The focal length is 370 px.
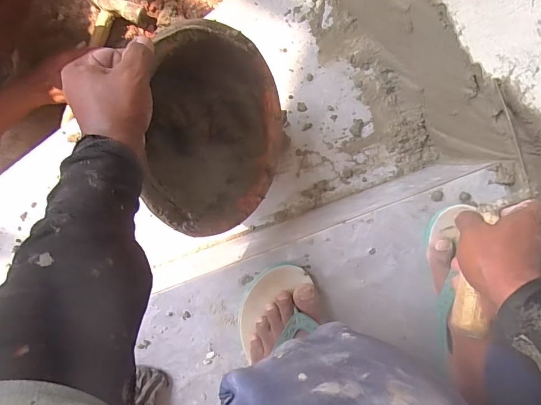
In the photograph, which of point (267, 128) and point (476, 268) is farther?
point (267, 128)

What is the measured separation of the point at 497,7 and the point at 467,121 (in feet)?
0.648

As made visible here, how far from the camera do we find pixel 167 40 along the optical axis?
1.275 ft

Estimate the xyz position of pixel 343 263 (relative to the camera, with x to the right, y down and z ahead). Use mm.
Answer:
(103, 85, 514)

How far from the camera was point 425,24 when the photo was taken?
0.528 metres

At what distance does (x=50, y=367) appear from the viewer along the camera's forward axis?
0.193 metres

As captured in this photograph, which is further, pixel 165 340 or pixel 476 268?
pixel 165 340

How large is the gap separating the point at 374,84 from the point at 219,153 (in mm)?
326

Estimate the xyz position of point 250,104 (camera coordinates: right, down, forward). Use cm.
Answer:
(-3.0, -14.6, 54.5)

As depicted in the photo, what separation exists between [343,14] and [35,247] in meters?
0.622

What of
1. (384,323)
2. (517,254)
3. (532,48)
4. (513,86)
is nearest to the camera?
(517,254)

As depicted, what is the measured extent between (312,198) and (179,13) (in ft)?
1.682

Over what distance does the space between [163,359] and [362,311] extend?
11.08 inches

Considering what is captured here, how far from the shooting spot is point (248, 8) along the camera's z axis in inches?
25.14

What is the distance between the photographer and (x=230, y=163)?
1.790ft

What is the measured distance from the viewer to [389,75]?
664 mm

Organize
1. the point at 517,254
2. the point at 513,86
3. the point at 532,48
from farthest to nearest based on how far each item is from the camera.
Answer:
the point at 513,86, the point at 532,48, the point at 517,254

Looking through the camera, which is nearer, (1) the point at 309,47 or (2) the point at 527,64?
(2) the point at 527,64

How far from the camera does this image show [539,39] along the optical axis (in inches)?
15.43

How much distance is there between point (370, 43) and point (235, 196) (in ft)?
1.261

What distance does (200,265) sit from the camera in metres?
0.629

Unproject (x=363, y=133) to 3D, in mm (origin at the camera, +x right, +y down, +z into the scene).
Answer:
(169, -126, 662)

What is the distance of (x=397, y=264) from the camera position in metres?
0.524
